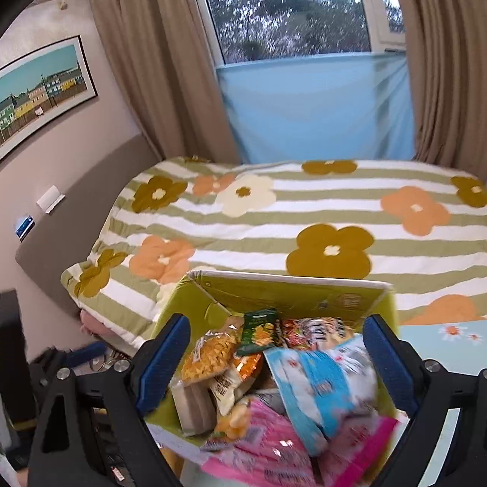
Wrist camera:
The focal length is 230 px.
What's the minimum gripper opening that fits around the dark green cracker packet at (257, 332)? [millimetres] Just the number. 56
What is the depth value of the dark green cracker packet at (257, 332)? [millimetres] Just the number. 314
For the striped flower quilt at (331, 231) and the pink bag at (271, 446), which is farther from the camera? striped flower quilt
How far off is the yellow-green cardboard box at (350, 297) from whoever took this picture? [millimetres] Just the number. 294
